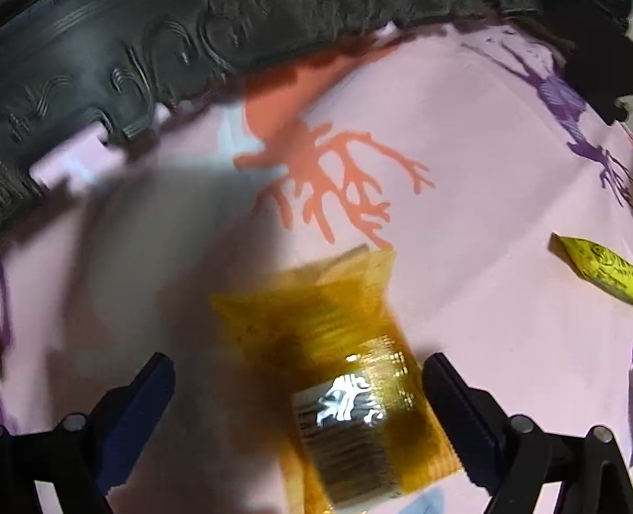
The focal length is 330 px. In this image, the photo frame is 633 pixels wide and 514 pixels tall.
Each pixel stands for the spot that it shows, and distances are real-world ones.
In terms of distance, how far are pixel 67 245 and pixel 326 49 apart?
0.175 m

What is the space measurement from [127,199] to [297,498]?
172 mm

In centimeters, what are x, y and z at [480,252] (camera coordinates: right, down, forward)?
(9.0, -0.3, 16.3)

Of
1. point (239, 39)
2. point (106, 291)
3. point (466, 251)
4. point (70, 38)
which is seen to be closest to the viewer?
point (70, 38)

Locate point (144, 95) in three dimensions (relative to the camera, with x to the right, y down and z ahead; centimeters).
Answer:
(-6.7, -6.5, 10.5)

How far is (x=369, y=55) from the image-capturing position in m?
0.205

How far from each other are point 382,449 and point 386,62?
0.231 metres

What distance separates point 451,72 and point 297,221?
0.671ft

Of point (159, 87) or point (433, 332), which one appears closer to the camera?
point (159, 87)

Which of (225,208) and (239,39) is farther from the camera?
(225,208)

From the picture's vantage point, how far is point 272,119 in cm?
18.1

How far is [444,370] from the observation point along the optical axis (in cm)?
9.6

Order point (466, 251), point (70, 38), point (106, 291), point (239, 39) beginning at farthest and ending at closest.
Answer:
point (466, 251) > point (106, 291) > point (239, 39) > point (70, 38)

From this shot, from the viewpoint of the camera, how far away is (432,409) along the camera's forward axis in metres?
0.098

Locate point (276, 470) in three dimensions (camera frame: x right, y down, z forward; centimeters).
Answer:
(-1.5, 8.8, 11.3)

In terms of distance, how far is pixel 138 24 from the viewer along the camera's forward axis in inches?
3.63

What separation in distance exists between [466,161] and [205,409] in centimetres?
20.2

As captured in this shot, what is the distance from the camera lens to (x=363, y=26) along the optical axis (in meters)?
0.144

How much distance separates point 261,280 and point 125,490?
0.399 feet

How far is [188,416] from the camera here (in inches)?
4.69

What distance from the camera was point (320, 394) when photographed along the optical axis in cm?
9.2

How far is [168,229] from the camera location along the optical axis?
151 mm
